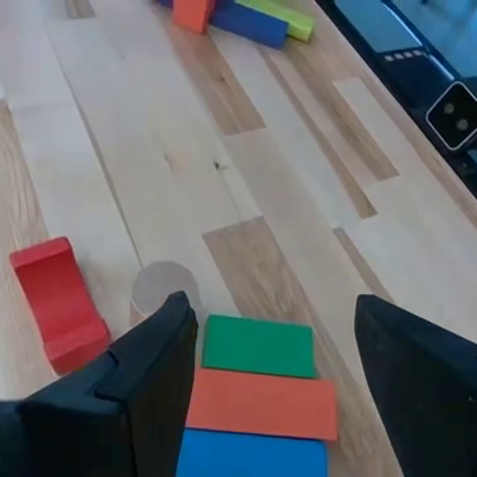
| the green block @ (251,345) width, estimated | 1.1 inches |
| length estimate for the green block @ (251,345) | 2.4 inches |
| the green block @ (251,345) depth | 9.2 inches |
